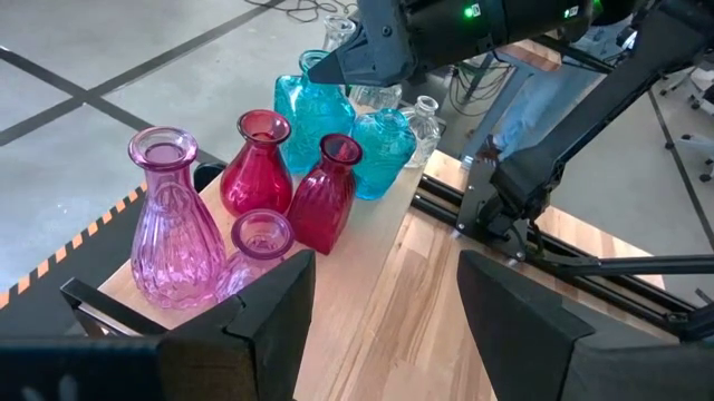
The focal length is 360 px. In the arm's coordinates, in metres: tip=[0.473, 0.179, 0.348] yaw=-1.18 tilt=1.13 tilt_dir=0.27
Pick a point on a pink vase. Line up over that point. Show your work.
Pink vase: pixel (318, 215)
Going straight down, the gripper lands: below the picture
Error right in the picture ≈ -0.012 m
Error up in the picture ≈ 0.153 m
Picture right, in the arm's axes = (cos(yaw), sin(yaw)) = (cos(-1.18), sin(-1.18)) = (0.381, -0.925)
Picture up, in the arm's axes = (-sin(yaw), cos(yaw)) = (0.925, 0.381)
Move = error right × picture right + error up × picture up = -0.012 × (0.381, -0.925) + 0.153 × (0.925, 0.381) = (0.137, 0.069) m
Goal = tip + move = (0.473, 0.179) + (0.137, 0.069) = (0.610, 0.248) m
Distance to move = √(0.137² + 0.069²) = 0.153 m
Lined up to begin with (within 0.02 m)? 0.153 ≥ 0.02, so no
